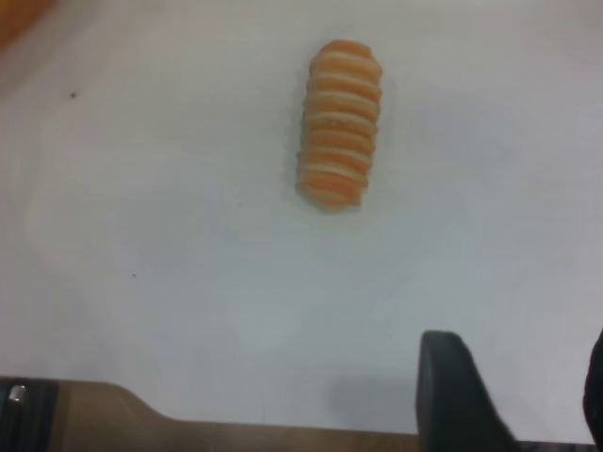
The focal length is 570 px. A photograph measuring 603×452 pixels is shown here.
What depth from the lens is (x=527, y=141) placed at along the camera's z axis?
49.9 cm

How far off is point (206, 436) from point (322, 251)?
0.170m

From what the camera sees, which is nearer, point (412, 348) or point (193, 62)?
point (412, 348)

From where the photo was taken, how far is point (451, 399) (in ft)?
0.314

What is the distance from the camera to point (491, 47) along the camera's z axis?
0.520 metres

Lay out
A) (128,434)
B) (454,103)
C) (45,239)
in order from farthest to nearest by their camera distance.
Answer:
(454,103) → (45,239) → (128,434)

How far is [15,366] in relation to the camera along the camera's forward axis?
17.72 inches

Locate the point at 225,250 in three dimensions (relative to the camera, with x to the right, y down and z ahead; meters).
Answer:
(-0.059, 0.017, 0.473)

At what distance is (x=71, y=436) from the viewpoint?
1.441 feet

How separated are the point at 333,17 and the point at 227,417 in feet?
1.177

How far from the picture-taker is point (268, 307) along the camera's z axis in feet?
1.517

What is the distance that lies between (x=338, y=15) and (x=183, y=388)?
0.352 meters

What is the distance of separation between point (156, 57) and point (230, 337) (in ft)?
0.840

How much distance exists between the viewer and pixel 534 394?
45.0 cm

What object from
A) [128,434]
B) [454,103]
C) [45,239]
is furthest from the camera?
[454,103]

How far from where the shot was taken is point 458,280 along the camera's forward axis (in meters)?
0.470

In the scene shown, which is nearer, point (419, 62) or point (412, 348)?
point (412, 348)

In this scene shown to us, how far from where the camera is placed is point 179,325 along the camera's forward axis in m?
0.458

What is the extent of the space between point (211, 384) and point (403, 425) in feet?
0.497

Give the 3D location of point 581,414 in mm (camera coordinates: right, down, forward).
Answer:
(221, 143, 448)

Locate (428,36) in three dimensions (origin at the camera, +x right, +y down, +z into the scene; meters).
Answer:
(0.119, -0.176, 0.521)

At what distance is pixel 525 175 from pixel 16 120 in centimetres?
43.8

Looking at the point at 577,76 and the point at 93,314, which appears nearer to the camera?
the point at 93,314
